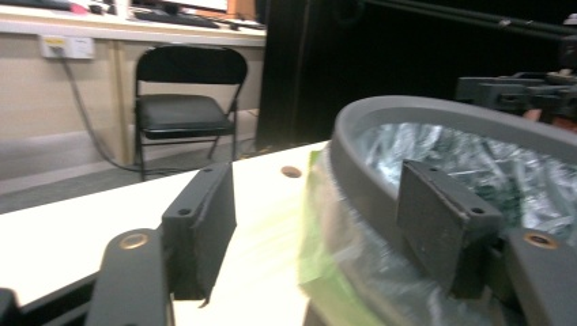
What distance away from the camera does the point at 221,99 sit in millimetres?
1811

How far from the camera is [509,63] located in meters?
1.057

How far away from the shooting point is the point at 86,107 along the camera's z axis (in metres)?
1.356

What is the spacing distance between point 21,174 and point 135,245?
1.839m

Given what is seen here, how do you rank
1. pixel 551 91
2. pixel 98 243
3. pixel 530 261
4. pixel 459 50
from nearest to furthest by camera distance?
1. pixel 530 261
2. pixel 551 91
3. pixel 98 243
4. pixel 459 50

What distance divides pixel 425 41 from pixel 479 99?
3.737 ft

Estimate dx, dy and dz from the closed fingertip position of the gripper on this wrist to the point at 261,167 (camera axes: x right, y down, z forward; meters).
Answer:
(-0.070, 0.003, 0.543)

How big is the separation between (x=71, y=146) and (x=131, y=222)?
5.157 feet

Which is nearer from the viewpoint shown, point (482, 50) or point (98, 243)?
point (98, 243)

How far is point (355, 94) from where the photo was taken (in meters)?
1.575

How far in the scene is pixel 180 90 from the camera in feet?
5.386

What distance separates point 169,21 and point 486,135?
1.677 m

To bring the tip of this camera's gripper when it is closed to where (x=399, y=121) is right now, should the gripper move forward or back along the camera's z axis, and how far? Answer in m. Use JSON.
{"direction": "forward", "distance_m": 0.154}

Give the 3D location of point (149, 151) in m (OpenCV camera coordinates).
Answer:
(-0.855, -0.070, 1.793)

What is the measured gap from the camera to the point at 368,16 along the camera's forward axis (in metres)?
1.438

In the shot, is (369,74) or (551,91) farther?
(369,74)

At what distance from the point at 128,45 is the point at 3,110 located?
550 millimetres

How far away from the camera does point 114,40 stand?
128.7cm

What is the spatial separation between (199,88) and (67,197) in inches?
33.39

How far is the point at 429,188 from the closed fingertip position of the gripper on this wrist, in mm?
43

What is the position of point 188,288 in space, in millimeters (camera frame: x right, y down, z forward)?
(-25, 31, 73)

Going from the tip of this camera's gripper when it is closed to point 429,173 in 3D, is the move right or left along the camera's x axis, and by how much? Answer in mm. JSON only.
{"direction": "right", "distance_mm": 33}

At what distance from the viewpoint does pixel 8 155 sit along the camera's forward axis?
1507 millimetres

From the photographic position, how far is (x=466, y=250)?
6.6cm

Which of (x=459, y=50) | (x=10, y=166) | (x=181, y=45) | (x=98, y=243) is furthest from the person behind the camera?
(x=10, y=166)

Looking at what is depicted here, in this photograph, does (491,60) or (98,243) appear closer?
(98,243)

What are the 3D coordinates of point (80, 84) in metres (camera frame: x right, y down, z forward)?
(-0.920, -0.345, 1.292)
